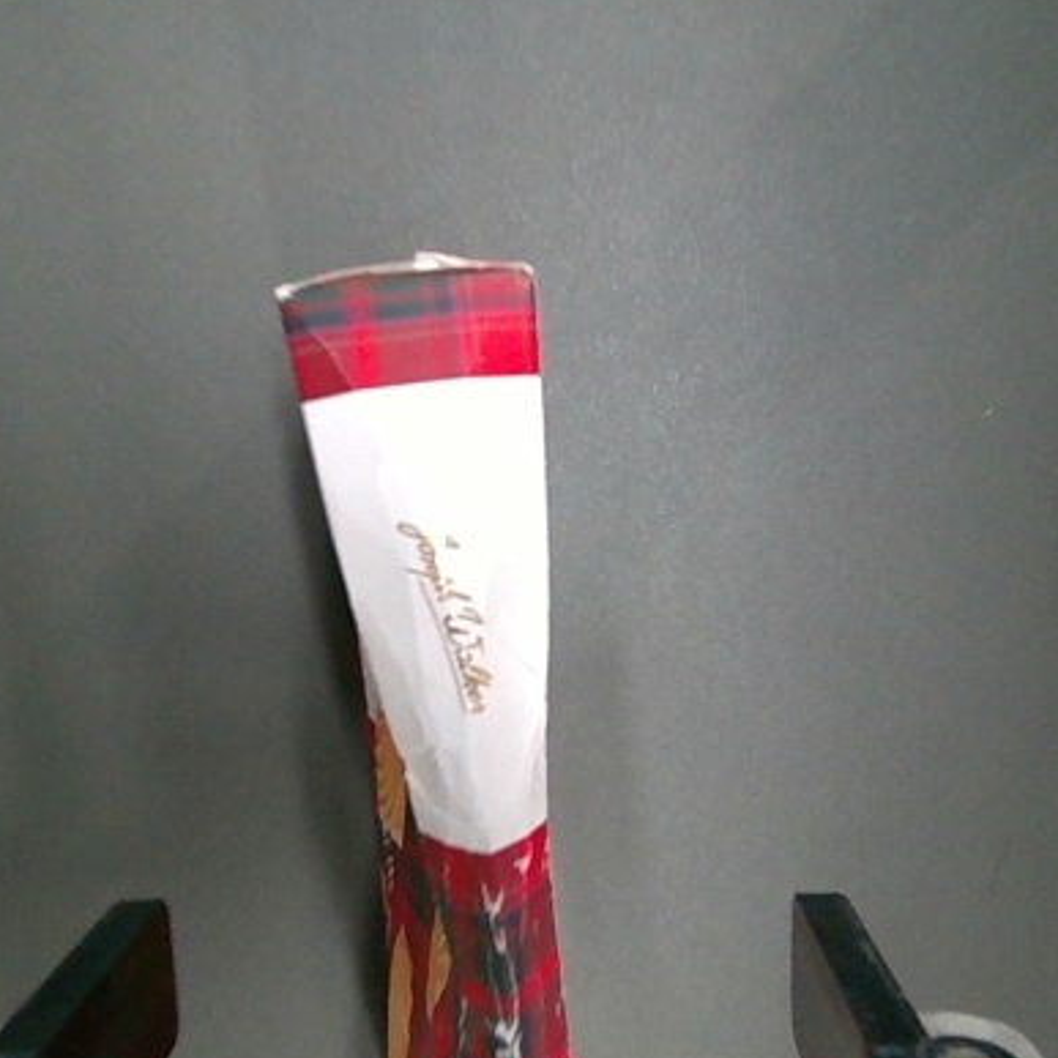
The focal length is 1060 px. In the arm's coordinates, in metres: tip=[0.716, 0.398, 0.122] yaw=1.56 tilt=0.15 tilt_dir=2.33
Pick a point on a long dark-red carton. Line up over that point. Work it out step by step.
Long dark-red carton: at (449, 583)
Where the gripper would land: (472, 891)
Offset right in the image ≈ -0.003 m
Offset up in the image ≈ 0.050 m
Image right, in the arm's axes = (cos(yaw), sin(yaw)) = (cos(1.56), sin(1.56)) = (0.011, 1.000)
Image up, in the arm's axes = (-sin(yaw), cos(yaw)) = (-1.000, 0.011)
Move = offset right · image right + offset up · image up = -0.003 · (0.011, 1.000) + 0.050 · (-1.000, 0.011) = (-0.050, -0.002) m
New position = tip + move = (0.716, 0.398) + (-0.050, -0.002) = (0.666, 0.396) m
Distance to move = √((-0.050)² + (-0.002)²) = 0.050 m
Lined up already (within 0.02 m)? 0.050 ≥ 0.02, so no
